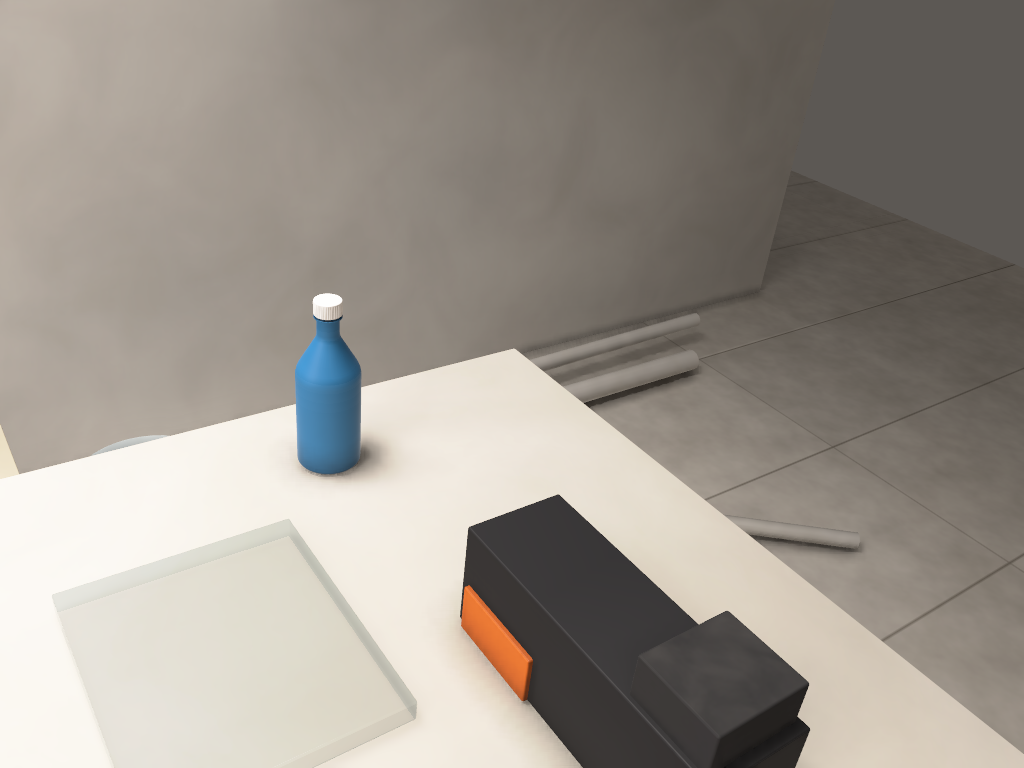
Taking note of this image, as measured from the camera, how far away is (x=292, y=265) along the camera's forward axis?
8.369 feet

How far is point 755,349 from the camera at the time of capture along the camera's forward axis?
343.2 centimetres

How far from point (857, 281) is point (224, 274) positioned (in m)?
2.789

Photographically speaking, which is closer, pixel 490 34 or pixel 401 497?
pixel 401 497

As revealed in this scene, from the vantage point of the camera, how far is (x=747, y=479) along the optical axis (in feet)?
8.954

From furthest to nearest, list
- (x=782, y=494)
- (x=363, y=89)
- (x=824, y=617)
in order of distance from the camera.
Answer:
(x=782, y=494) > (x=363, y=89) > (x=824, y=617)

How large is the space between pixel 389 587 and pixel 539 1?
2.128 meters

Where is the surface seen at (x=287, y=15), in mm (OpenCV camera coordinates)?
(-534, -877, 2217)

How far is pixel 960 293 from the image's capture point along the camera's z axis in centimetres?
406.5

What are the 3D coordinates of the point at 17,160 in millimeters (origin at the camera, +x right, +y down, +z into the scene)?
(-1080, -488, 2035)

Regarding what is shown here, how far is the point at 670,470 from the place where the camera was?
2.730 meters

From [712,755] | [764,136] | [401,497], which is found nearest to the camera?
[712,755]

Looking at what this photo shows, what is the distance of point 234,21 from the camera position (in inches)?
84.80

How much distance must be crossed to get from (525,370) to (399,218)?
4.999 ft

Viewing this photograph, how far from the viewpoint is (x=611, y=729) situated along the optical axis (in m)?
0.691

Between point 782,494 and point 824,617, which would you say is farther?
point 782,494

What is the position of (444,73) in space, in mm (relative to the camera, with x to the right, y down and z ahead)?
(-184, -844, 2533)

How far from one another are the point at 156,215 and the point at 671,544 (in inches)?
68.82

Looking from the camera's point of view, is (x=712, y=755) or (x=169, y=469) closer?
(x=712, y=755)

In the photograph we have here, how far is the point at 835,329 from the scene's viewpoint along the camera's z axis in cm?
364.0

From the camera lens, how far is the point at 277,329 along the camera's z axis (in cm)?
262.2

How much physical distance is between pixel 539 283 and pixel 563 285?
0.360 feet

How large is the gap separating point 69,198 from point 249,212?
43.1 centimetres
